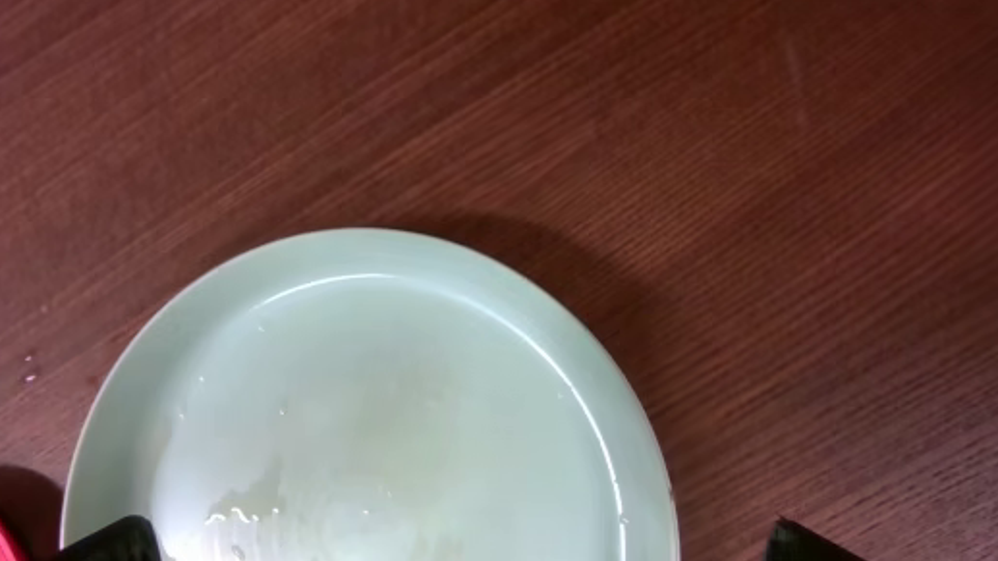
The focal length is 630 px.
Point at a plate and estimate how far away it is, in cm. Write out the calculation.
Location: (369, 434)
Opposite edges: (76, 449), (659, 449)
Span in pixels = 659 - 76 = 583 px
Actual span ~ 17.7 cm
Distance from the camera = focal length * actual span / span in pixels = 630 * 17.7 / 583 = 19.1 cm
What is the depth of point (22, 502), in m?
0.23
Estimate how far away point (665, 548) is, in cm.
17.0
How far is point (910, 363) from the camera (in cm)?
18.5
